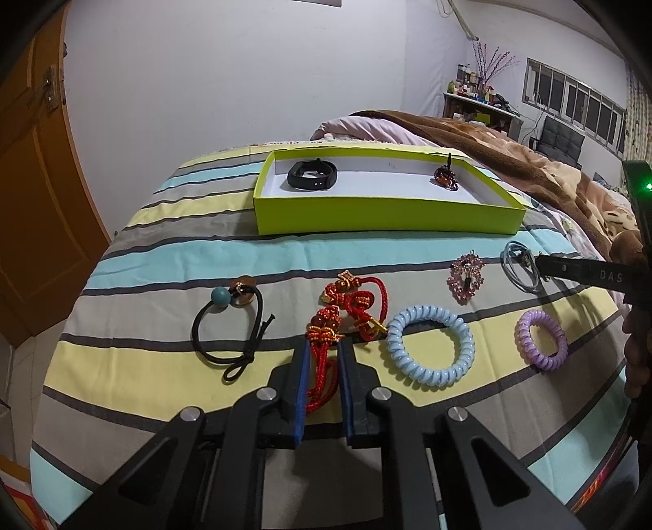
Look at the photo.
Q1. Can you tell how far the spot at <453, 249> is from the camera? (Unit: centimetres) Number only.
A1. 19.3

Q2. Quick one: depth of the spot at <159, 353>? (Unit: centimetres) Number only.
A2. 12.3

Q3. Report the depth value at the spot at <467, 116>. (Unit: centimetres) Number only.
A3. 174.5

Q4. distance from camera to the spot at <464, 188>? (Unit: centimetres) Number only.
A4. 29.1

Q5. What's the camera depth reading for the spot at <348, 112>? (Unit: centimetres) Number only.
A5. 132.0

